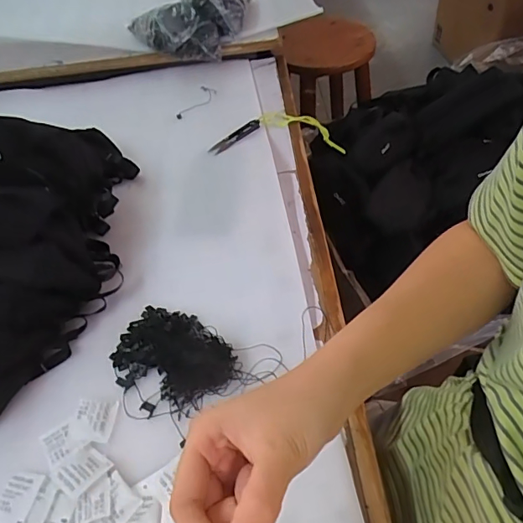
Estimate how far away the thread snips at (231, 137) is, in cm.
69.9
